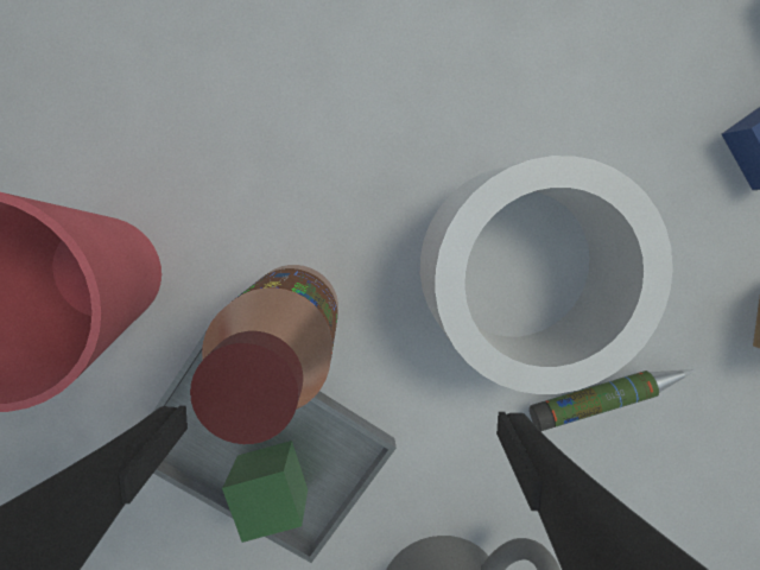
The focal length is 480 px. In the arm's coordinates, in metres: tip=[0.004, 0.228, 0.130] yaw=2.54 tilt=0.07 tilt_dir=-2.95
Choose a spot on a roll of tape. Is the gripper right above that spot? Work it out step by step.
Roll of tape: pixel (607, 293)
Going straight down, the gripper lands at: (348, 324)
Gap right in the image ≈ 0.123 m
Gap up in the image ≈ 0.022 m
Image right, in the arm's axes = (cos(yaw), sin(yaw)) = (cos(2.54), sin(2.54)) = (-0.824, 0.566)
Image up, in the arm's axes = (-sin(yaw), cos(yaw)) = (-0.566, -0.824)
Move = gap right × image right + gap up × image up = 0.123 × (-0.824, 0.566) + 0.022 × (-0.566, -0.824) = (-0.114, 0.051) m
New position = tip + move = (0.004, 0.228) + (-0.114, 0.051) = (-0.110, 0.279) m
Distance to move = √((-0.114)² + 0.051²) = 0.125 m
Lined up (within 0.02 m)? 0.125 ≥ 0.02, so no
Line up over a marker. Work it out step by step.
Marker: pixel (602, 398)
Going straight down, the gripper lands at: (348, 324)
Gap right in the image ≈ 0.132 m
Gap up in the image ≈ -0.035 m
Image right, in the arm's axes = (cos(yaw), sin(yaw)) = (cos(2.54), sin(2.54)) = (-0.824, 0.566)
Image up, in the arm's axes = (-sin(yaw), cos(yaw)) = (-0.566, -0.824)
Move = gap right × image right + gap up × image up = 0.132 × (-0.824, 0.566) + (-0.035) × (-0.566, -0.824) = (-0.089, 0.104) m
New position = tip + move = (0.004, 0.228) + (-0.089, 0.104) = (-0.085, 0.332) m
Distance to move = √((-0.089)² + 0.104²) = 0.137 m
Already lined up (within 0.02 m)? 0.137 ≥ 0.02, so no
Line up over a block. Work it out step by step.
Block: pixel (266, 492)
Going straight down, the gripper lands at: (348, 324)
Gap right in the image ≈ -0.037 m
Gap up in the image ≈ -0.073 m
Image right, in the arm's axes = (cos(yaw), sin(yaw)) = (cos(2.54), sin(2.54)) = (-0.824, 0.566)
Image up, in the arm's axes = (-sin(yaw), cos(yaw)) = (-0.566, -0.824)
Move = gap right × image right + gap up × image up = -0.037 × (-0.824, 0.566) + (-0.073) × (-0.566, -0.824) = (0.072, 0.039) m
New position = tip + move = (0.004, 0.228) + (0.072, 0.039) = (0.076, 0.267) m
Distance to move = √(0.072² + 0.039²) = 0.082 m
Already lined up (within 0.02 m)? 0.082 ≥ 0.02, so no
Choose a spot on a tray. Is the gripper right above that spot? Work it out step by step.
Tray: pixel (320, 448)
Going straight down, the gripper lands at: (348, 324)
Gap right in the image ≈ -0.014 m
Gap up in the image ≈ -0.066 m
Image right, in the arm's axes = (cos(yaw), sin(yaw)) = (cos(2.54), sin(2.54)) = (-0.824, 0.566)
Image up, in the arm's axes = (-sin(yaw), cos(yaw)) = (-0.566, -0.824)
Move = gap right × image right + gap up × image up = -0.014 × (-0.824, 0.566) + (-0.066) × (-0.566, -0.824) = (0.049, 0.046) m
New position = tip + move = (0.004, 0.228) + (0.049, 0.046) = (0.053, 0.274) m
Distance to move = √(0.049² + 0.046²) = 0.067 m
Lined up (within 0.02 m)? 0.067 ≥ 0.02, so no
